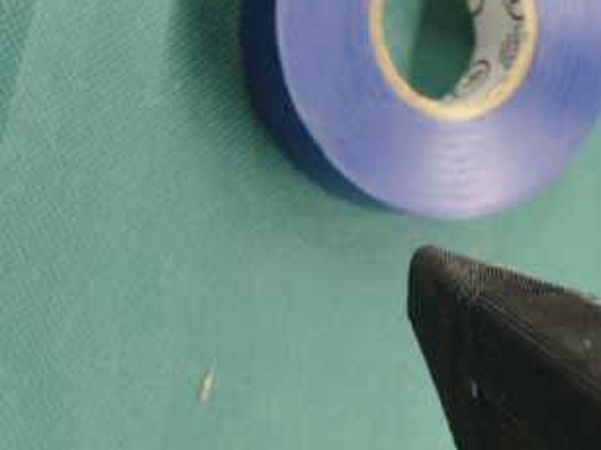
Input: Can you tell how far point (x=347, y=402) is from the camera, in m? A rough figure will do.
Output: 0.25 m
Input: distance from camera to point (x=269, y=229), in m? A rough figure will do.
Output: 0.25 m
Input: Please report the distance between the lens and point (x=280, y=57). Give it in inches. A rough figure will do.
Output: 9 in
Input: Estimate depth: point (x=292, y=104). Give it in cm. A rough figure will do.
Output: 23 cm
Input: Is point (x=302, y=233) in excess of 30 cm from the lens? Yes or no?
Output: No
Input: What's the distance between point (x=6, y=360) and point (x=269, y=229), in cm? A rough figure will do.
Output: 6 cm
